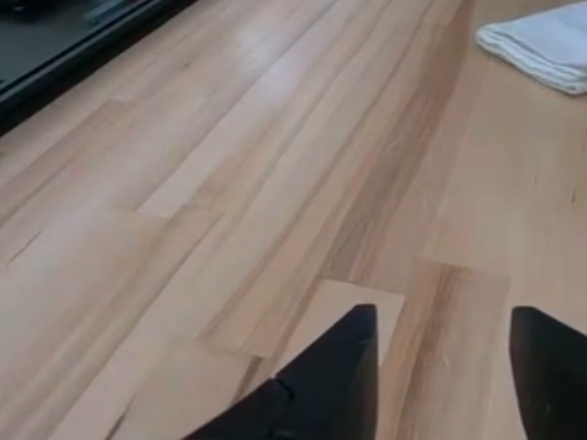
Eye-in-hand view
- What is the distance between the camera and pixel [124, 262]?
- 30.5 centimetres.
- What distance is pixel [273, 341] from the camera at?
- 25.3 centimetres.
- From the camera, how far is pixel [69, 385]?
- 25.1 centimetres.
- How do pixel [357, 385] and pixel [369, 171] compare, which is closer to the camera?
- Pixel [357, 385].
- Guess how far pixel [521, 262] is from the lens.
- 26.7 centimetres.
